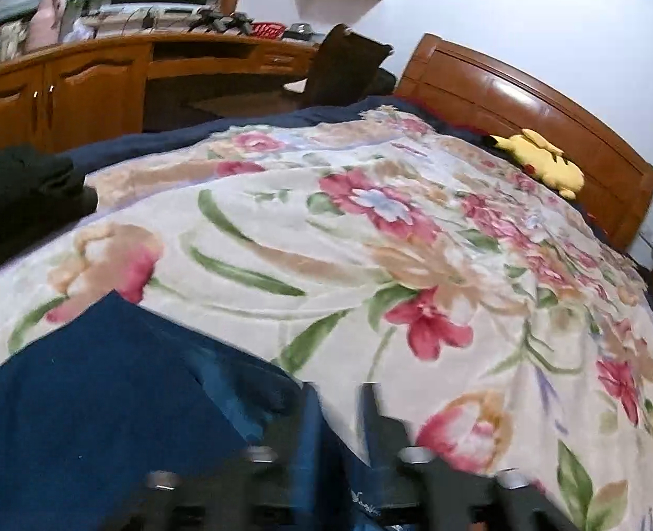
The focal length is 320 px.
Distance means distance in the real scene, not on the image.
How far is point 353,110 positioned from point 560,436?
3.951 feet

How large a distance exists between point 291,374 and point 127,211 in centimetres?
23.0

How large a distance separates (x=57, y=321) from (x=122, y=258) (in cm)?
7.8

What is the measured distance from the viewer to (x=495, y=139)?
3.756 feet

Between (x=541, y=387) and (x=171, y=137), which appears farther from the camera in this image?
(x=171, y=137)

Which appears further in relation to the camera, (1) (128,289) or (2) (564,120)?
(2) (564,120)

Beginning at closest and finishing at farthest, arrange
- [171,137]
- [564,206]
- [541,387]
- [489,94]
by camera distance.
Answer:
[541,387] → [171,137] → [564,206] → [489,94]

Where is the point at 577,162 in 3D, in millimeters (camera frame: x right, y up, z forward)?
(1156, 535, 1129)

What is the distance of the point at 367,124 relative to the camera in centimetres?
99.8

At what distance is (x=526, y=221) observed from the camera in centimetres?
71.0

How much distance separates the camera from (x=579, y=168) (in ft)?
3.706

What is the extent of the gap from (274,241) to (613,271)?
1.032 metres

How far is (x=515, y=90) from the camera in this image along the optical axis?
1.210 meters

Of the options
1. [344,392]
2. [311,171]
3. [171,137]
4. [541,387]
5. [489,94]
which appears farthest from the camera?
[489,94]

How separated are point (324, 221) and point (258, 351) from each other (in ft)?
0.625

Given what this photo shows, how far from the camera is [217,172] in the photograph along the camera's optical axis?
1.268ft

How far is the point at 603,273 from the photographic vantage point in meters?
0.643

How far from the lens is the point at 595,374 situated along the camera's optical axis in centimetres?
27.3

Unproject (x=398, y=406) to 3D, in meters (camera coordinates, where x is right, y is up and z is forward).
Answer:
(0.047, -0.090, 0.192)

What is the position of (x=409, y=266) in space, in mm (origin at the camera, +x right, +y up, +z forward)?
(86, 0, 333)

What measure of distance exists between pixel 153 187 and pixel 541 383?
0.450 metres

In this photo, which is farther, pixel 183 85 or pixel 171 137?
pixel 183 85

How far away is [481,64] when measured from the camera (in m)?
1.264
